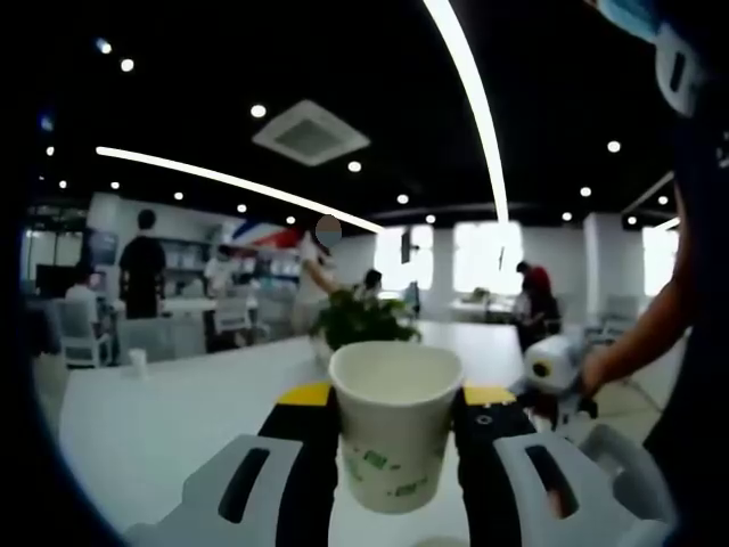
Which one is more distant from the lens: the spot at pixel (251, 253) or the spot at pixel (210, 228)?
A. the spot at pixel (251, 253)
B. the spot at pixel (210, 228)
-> A.
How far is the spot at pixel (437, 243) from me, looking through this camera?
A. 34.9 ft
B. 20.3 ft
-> B.
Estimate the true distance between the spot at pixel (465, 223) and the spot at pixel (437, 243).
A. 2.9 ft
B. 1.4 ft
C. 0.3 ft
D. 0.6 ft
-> A.
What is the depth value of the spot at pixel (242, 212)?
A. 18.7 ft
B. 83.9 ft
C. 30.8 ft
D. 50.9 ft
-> A.
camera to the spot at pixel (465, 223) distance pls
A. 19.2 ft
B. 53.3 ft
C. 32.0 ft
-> A.
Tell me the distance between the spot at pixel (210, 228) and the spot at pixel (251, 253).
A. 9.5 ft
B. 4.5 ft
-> B.
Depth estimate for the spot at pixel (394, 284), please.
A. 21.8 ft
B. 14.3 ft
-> A.
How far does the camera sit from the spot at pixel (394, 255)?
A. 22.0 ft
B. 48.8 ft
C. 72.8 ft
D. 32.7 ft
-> A.
